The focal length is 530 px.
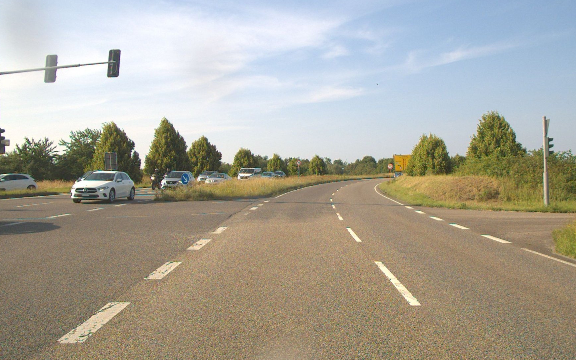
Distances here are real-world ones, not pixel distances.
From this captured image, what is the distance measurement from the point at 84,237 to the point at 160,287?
19.4ft

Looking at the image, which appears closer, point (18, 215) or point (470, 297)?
point (470, 297)

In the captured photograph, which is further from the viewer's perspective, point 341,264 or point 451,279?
point 341,264

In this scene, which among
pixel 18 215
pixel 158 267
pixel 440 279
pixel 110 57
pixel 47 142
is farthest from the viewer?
pixel 47 142

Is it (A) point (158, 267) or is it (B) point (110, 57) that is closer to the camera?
(A) point (158, 267)

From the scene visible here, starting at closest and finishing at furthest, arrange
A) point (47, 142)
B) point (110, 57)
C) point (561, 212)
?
1. point (561, 212)
2. point (110, 57)
3. point (47, 142)

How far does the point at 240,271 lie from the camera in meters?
8.42

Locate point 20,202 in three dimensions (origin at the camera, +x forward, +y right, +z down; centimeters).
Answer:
(2506, -1238, 100)

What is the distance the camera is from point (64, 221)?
53.6 feet

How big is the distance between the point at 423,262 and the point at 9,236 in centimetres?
943

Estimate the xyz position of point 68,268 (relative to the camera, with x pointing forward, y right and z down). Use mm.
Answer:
(8405, -3409, 1316)

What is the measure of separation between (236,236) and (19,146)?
71552mm

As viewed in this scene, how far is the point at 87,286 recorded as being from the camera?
7.19m

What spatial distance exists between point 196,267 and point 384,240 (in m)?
5.39

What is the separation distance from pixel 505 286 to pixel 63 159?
79.1 m

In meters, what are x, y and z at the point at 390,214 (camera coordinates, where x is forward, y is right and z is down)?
(20.46, 3.94, 1.27)

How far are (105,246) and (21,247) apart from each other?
1606 mm

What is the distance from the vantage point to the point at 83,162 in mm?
76155

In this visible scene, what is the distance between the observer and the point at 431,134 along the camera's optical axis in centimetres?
6165

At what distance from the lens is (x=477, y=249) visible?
1118 cm

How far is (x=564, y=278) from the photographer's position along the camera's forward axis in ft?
26.9

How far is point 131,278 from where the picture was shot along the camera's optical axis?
7.73 metres

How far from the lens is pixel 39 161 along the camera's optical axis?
74.6m
